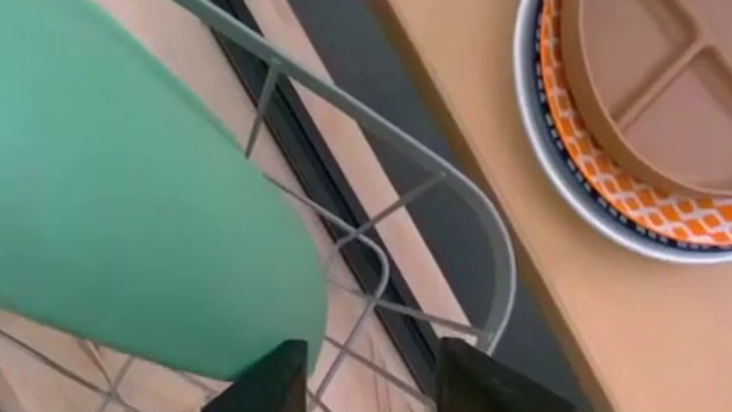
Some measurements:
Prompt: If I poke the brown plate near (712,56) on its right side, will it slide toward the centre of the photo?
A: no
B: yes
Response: B

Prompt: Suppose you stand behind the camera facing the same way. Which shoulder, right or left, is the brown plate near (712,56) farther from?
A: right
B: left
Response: B

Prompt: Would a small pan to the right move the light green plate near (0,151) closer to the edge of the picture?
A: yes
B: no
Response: A

